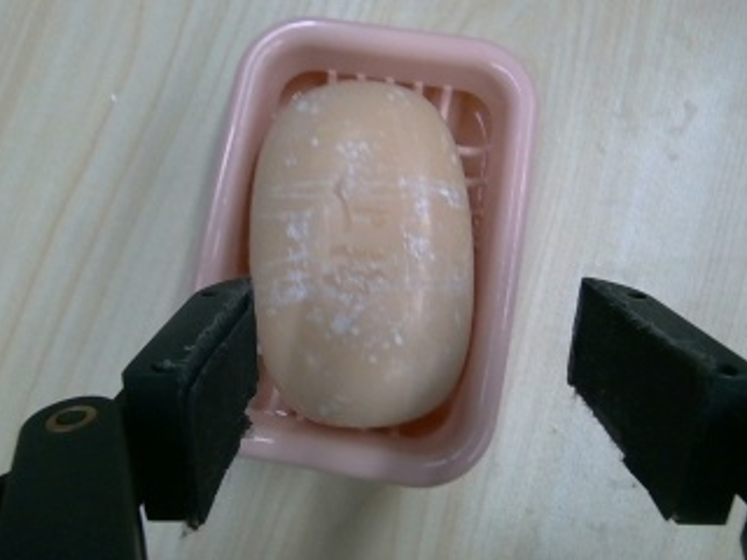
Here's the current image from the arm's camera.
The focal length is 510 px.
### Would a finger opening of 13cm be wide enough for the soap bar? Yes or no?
yes

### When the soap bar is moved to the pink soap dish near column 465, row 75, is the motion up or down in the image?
up

